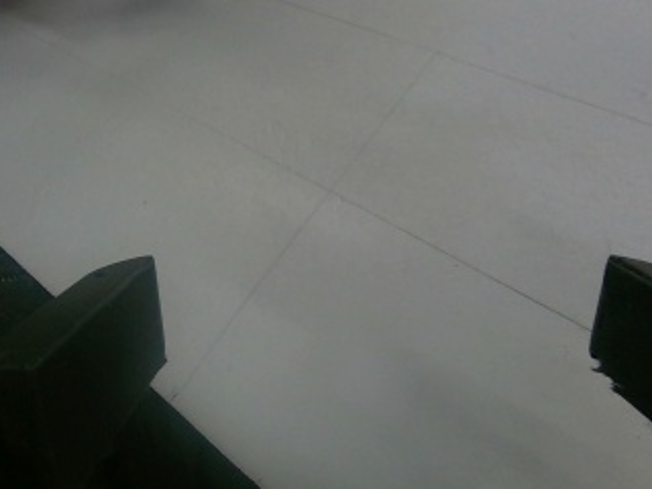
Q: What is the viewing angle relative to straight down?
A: roughly 27 deg
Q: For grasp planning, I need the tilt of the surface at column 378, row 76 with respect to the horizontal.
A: roughly 0 deg
